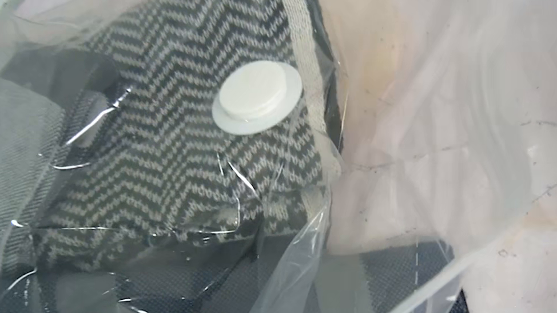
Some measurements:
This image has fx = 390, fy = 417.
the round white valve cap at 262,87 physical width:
6 cm
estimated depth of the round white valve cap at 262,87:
22 cm
